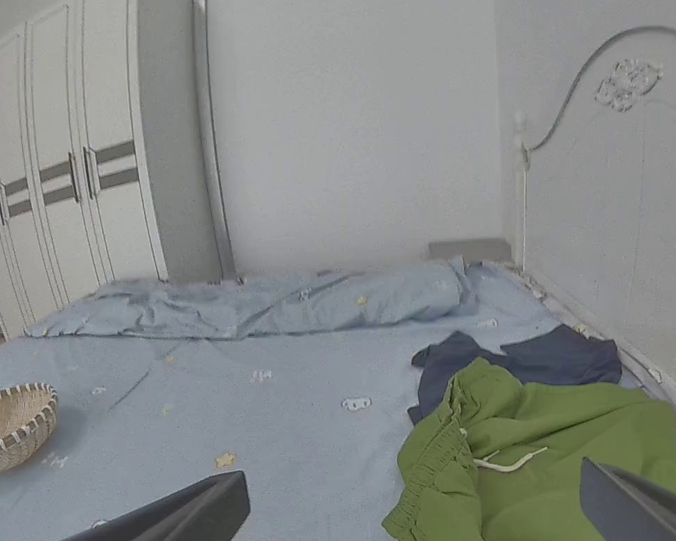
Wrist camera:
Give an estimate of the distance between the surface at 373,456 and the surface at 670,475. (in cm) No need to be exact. Approx. 41cm.
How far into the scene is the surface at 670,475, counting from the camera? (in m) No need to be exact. Approx. 0.28m.
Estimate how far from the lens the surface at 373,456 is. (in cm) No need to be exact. Approx. 47cm.
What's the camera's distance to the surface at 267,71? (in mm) Approx. 1823mm.
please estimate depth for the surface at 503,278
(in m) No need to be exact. Approx. 1.12m.
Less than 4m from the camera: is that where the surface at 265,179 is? Yes.
